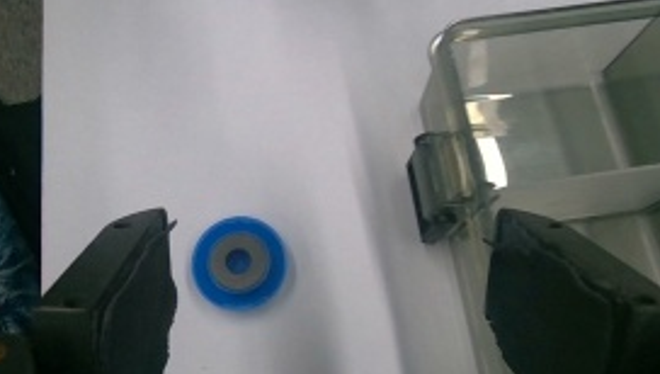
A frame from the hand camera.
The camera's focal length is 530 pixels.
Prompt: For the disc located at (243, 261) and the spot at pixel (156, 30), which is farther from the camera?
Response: the spot at pixel (156, 30)

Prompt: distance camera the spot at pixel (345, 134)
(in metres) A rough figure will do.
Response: 0.18 metres

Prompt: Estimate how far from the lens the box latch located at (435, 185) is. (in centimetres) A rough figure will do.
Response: 14 centimetres

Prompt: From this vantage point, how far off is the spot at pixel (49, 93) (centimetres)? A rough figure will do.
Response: 18 centimetres

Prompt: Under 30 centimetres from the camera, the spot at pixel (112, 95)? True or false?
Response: true

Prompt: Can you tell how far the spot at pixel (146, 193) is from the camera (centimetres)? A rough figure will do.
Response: 17 centimetres

